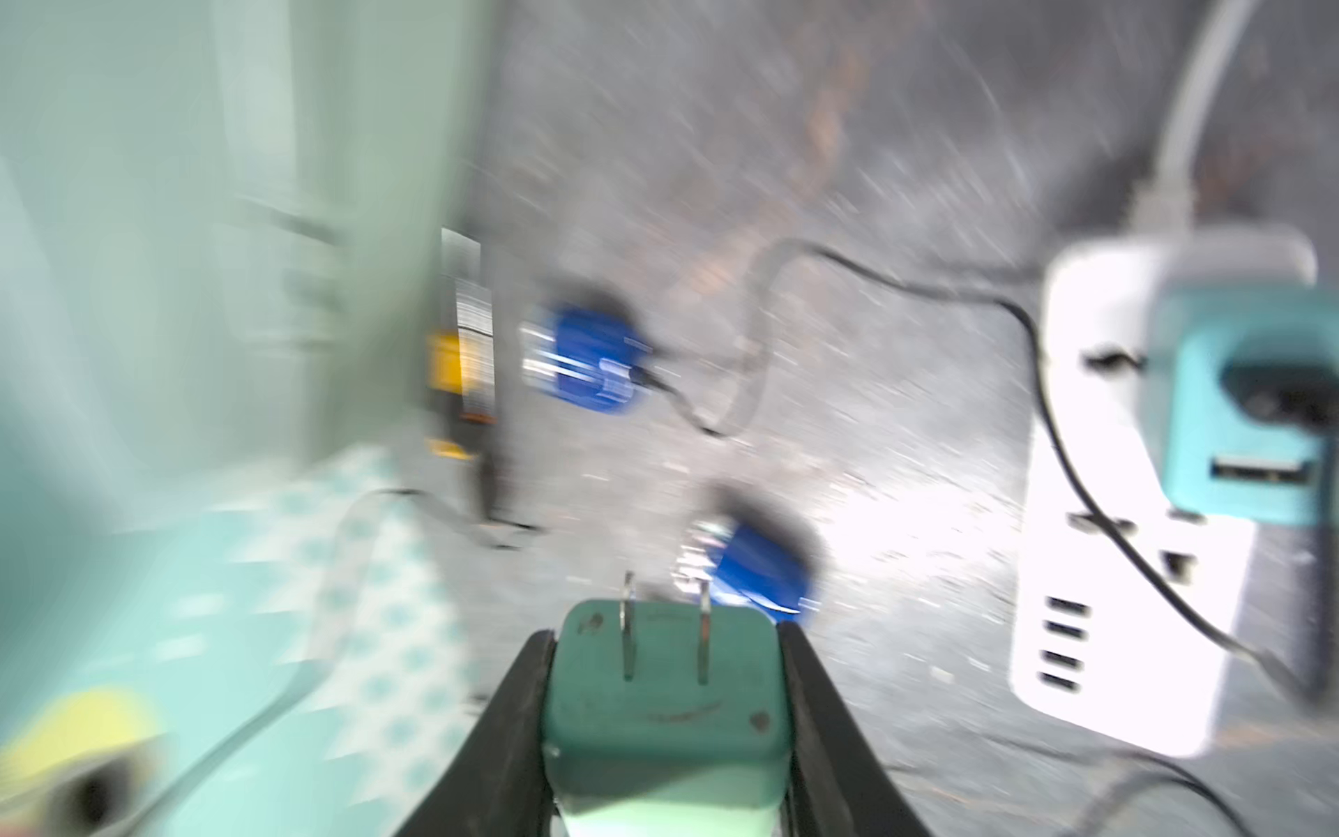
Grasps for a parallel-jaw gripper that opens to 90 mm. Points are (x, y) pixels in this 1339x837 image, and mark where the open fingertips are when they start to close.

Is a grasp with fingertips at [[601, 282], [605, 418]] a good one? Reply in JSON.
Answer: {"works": true}

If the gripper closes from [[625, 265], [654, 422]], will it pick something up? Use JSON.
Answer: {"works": false, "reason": "slips"}

